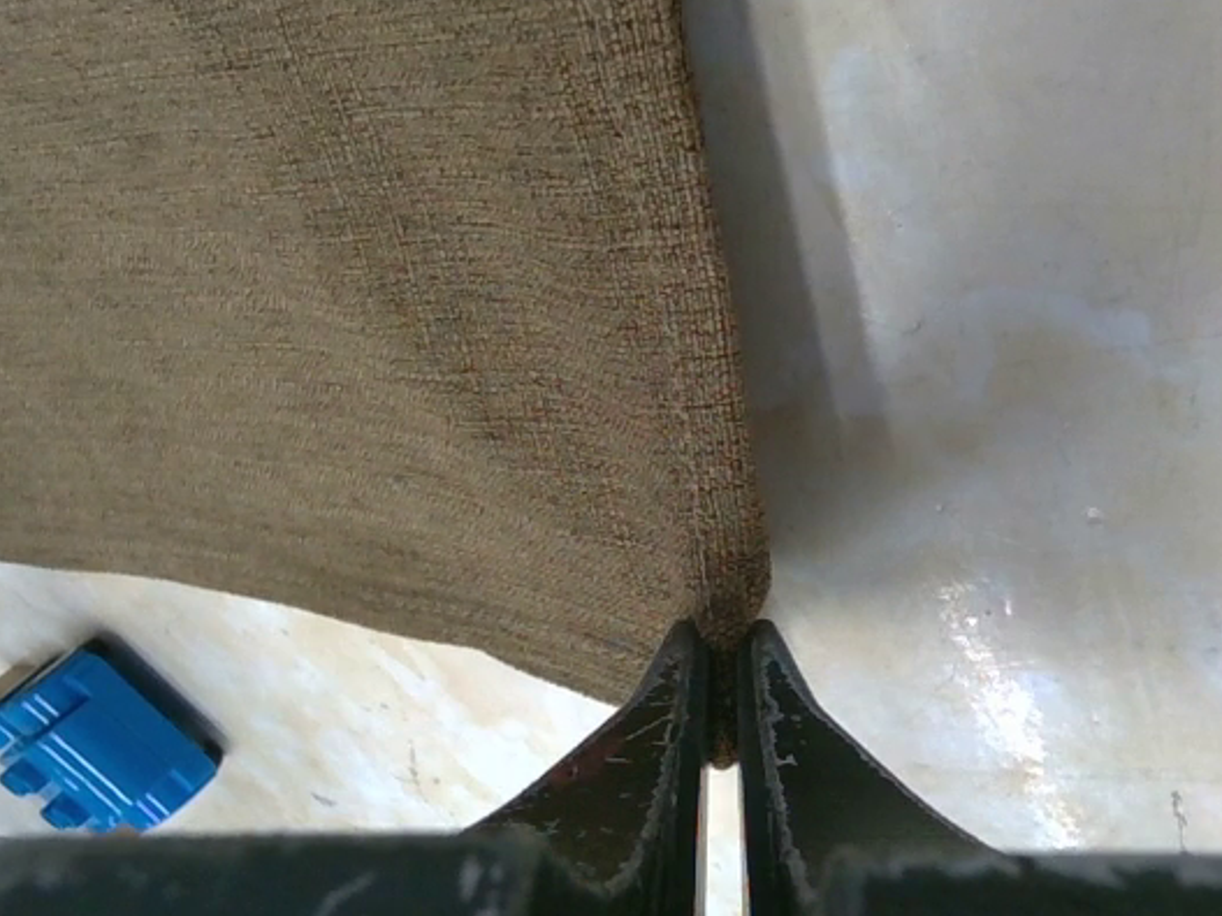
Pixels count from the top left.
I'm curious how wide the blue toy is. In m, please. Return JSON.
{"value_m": 0.057}

